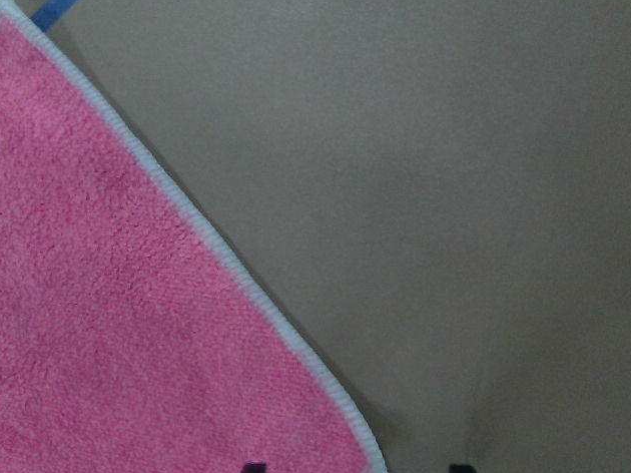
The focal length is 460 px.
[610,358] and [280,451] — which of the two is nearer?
[610,358]

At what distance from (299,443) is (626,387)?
4.42 inches

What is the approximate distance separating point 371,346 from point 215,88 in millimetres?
114

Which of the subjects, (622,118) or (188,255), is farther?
(188,255)

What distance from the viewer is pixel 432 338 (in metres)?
0.16

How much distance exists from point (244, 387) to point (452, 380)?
0.250ft

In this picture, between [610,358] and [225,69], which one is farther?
[225,69]

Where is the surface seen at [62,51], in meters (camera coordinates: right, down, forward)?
(-0.106, -0.078, 0.194)

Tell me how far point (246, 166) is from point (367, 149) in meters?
0.05

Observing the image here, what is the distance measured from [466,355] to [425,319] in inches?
0.72

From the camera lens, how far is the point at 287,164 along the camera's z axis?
0.567 ft

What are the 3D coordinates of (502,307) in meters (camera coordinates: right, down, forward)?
(0.063, 0.024, 0.157)

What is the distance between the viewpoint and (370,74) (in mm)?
166

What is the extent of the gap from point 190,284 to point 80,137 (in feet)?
0.25

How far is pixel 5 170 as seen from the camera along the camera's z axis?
20.0 cm

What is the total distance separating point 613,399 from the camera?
0.15 m

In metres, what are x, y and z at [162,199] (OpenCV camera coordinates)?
(-0.060, -0.014, 0.183)

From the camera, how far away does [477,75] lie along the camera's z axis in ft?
0.52

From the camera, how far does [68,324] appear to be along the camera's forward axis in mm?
192

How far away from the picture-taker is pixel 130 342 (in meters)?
0.19

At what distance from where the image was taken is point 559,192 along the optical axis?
0.502 feet
